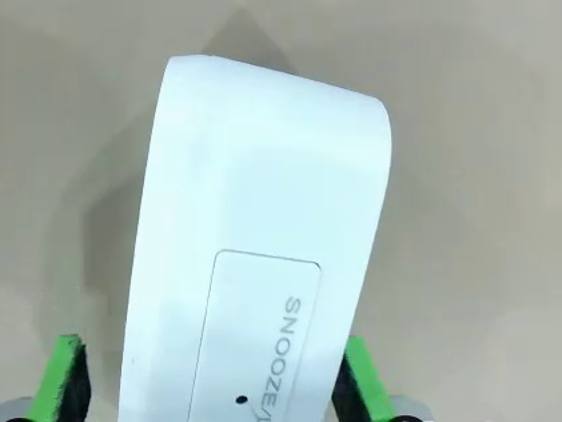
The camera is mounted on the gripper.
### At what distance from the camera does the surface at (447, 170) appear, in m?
0.168 m

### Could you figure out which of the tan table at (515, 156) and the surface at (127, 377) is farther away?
the tan table at (515, 156)

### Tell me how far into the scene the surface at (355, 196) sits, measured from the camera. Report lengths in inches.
3.5 in

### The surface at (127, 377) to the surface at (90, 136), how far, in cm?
9.1 cm

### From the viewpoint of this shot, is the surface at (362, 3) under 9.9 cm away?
no

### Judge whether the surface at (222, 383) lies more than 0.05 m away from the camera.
yes

